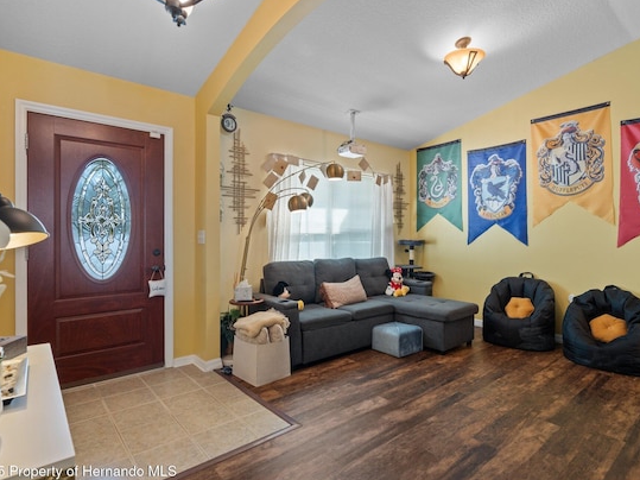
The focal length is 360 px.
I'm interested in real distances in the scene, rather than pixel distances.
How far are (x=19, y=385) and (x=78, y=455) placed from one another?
1.23m

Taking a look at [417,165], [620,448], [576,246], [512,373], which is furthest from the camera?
[417,165]

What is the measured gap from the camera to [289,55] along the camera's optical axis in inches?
128

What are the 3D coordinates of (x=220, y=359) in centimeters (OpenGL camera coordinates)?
(-95, -115, -354)

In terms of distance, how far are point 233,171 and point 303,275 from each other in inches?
54.7

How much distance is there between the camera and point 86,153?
121 inches

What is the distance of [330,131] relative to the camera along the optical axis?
4861 millimetres

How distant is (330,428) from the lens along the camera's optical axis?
2.39m

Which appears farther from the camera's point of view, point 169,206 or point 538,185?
point 538,185

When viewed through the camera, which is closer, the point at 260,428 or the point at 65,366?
the point at 260,428

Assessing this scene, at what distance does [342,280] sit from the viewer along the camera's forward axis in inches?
176

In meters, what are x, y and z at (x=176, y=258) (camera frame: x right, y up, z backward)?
(-1.35, -0.17, -3.50)

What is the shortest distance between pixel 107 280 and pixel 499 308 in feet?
13.6

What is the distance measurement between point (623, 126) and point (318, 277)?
3.68 metres

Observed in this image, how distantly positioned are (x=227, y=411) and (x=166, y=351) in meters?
1.15

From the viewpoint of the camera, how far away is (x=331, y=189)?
4.88 meters

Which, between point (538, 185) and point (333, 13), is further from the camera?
point (538, 185)

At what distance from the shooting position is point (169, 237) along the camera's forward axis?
136 inches

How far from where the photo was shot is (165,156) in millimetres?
3439

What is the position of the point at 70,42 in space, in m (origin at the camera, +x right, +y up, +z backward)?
(-1.81, 1.44, -2.75)

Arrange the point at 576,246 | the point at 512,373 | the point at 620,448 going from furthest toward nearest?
the point at 576,246 > the point at 512,373 > the point at 620,448

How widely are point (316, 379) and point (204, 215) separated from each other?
5.94 ft

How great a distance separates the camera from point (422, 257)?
5.71m
